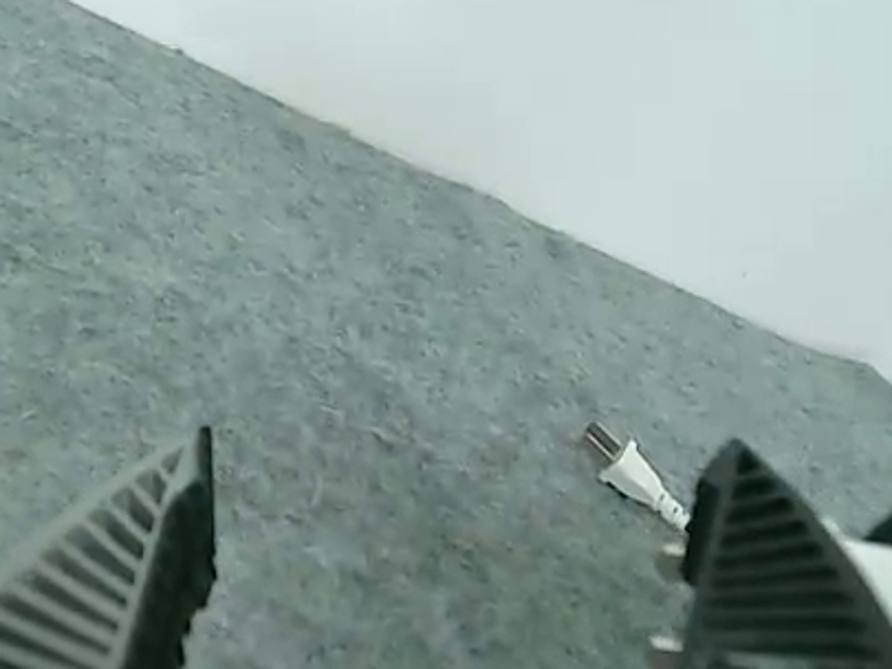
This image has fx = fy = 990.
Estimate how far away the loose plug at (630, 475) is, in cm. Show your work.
Physical span ≈ 4.9 cm
Endpoints: (591, 423), (663, 520)
Span in pixels = sqrt((663 - 591)^2 + (520 - 423)^2) = 121 px
Distance from the camera = focal length * physical span / span in pixels = 990 * 4.9 / 121 = 40.1 cm
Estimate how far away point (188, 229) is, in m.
0.36
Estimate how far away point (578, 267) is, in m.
0.54
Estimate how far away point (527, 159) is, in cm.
54.2
